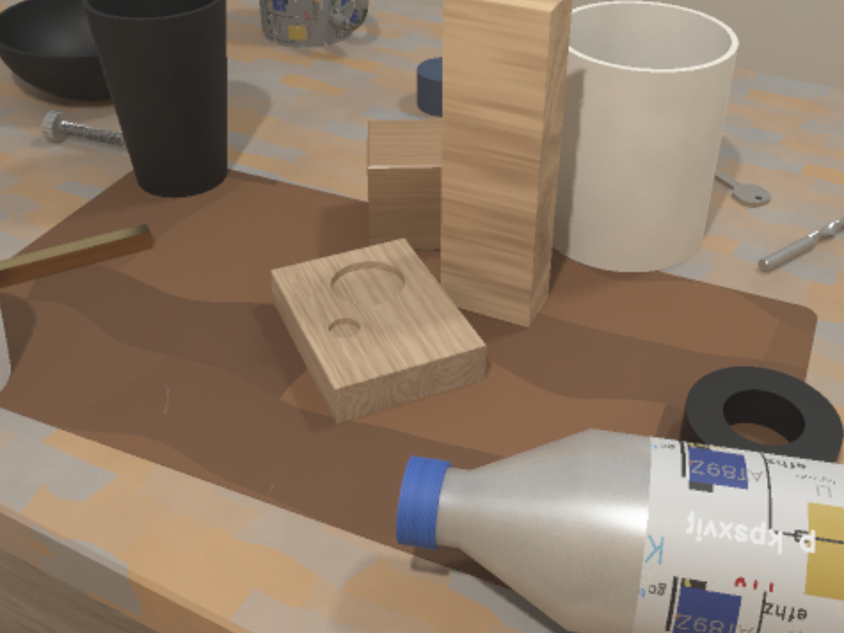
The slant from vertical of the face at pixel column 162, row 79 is 6 deg.
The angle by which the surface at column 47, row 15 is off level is 71 deg.
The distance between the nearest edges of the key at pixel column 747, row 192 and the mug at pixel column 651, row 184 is 31 mm.
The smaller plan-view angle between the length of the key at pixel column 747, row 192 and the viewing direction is 28 deg.
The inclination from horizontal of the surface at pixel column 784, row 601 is 63 deg.
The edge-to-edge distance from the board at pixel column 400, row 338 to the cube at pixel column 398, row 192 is 16 mm.
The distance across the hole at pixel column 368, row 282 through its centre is 35 mm.
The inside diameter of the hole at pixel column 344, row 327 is 14 mm.
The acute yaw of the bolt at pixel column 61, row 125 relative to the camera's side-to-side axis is 22 deg.
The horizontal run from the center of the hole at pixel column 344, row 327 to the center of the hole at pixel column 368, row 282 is 35 mm.
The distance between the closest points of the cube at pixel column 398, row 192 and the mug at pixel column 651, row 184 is 20 mm.
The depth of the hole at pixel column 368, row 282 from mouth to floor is 4 mm.
